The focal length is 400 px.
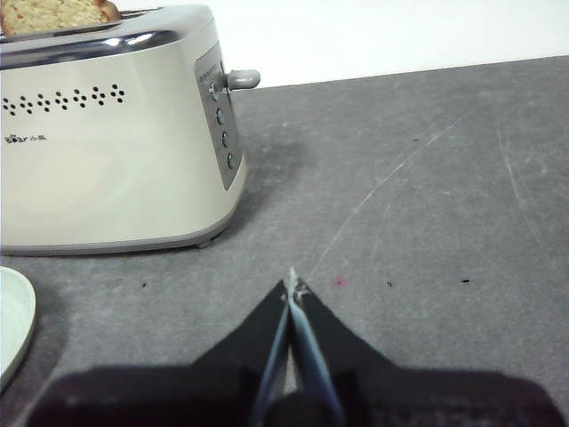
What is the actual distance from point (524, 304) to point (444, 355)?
71 mm

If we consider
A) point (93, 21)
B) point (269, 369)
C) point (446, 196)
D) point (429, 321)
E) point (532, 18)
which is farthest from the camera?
point (532, 18)

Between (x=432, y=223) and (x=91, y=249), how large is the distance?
0.299 meters

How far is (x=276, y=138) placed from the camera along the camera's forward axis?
1.789 ft

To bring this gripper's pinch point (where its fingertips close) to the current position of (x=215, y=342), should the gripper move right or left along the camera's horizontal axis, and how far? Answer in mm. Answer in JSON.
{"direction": "left", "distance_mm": 51}

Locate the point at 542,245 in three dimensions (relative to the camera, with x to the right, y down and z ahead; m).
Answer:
(0.193, 0.025, 0.310)

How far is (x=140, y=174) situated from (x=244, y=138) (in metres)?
0.268

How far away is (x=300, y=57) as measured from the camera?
70.9cm

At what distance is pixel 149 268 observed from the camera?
0.344 metres

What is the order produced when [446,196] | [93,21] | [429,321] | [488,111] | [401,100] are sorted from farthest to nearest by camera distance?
[401,100] → [488,111] → [446,196] → [93,21] → [429,321]

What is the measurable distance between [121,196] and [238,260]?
107mm

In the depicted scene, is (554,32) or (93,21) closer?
(93,21)

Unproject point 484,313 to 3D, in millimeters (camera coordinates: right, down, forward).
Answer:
(126, 67, 265)

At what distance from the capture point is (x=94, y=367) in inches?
10.34

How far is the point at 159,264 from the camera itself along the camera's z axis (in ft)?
1.136

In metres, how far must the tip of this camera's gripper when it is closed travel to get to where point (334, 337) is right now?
0.043

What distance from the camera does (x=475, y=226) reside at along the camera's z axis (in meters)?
0.339

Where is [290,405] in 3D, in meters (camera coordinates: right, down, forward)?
(0.000, 0.055, 0.114)

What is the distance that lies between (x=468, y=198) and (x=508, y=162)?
84mm

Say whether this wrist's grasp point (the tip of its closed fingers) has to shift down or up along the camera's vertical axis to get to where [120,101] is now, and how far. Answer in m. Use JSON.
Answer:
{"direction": "up", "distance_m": 0.101}

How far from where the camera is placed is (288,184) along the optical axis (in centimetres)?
43.6

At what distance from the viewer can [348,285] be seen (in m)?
0.301

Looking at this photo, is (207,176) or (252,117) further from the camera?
(252,117)

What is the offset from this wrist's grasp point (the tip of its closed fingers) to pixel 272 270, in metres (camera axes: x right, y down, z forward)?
(-0.015, 0.022, 0.190)

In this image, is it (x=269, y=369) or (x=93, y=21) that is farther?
(x=93, y=21)

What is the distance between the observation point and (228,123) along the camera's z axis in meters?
0.361

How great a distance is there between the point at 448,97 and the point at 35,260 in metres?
0.555
